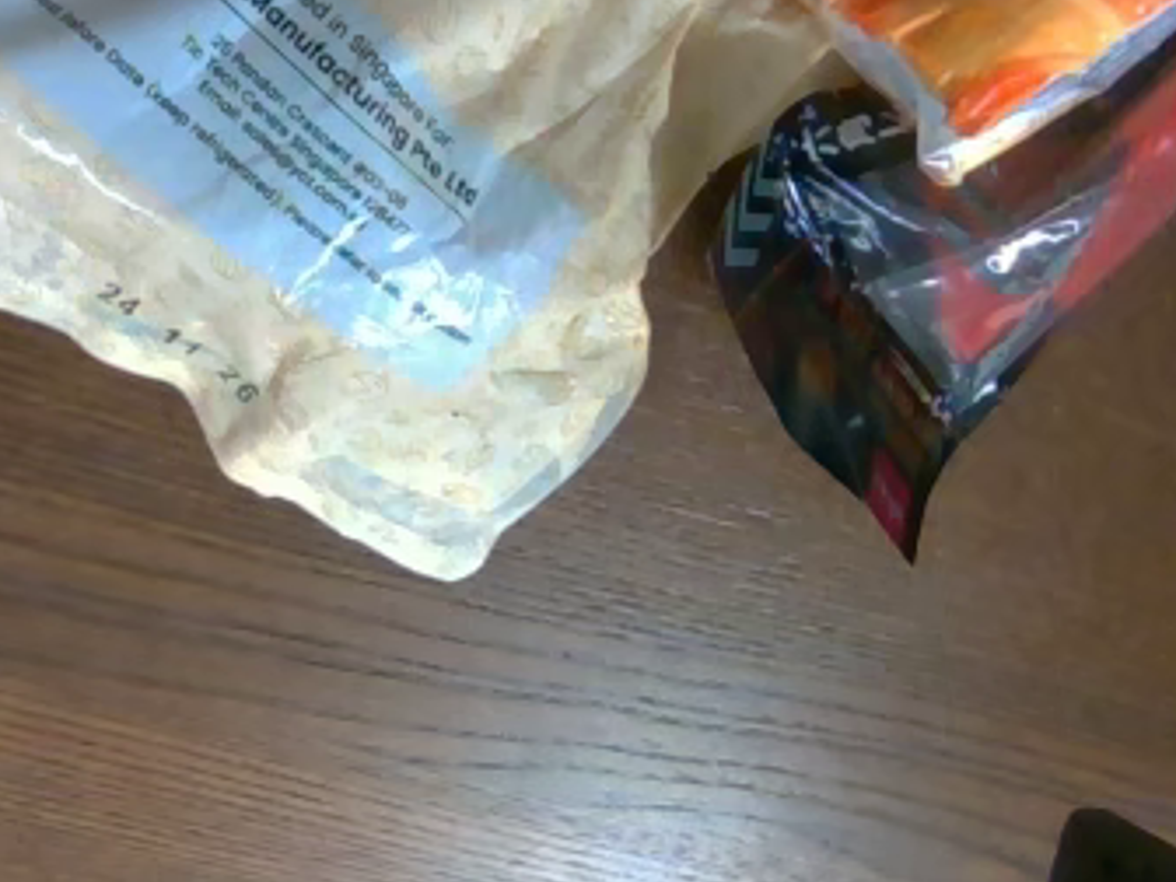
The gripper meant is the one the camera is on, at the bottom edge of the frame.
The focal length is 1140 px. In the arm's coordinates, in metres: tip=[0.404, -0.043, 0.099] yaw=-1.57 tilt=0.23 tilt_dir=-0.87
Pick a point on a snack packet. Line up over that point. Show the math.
Snack packet: at (288, 110)
Spot straight below the gripper: (391, 516)
Gap right in the image ≈ -0.014 m
Gap up in the image ≈ 0.062 m
Image right, in the arm's axes = (cos(yaw), sin(yaw)) = (cos(-1.57), sin(-1.57)) = (0.001, -1.000)
Image up, in the arm's axes = (-sin(yaw), cos(yaw)) = (1.000, 0.001)
Move = gap right · image right + gap up · image up = -0.014 · (0.001, -1.000) + 0.062 · (1.000, 0.001) = (0.062, 0.014) m
Goal = tip + move = (0.404, -0.043) + (0.062, 0.014) = (0.466, -0.029) m
Distance to move = √(0.062² + 0.014²) = 0.064 m
Lined up before the move (within 0.02 m)? 0.064 ≥ 0.02, so no
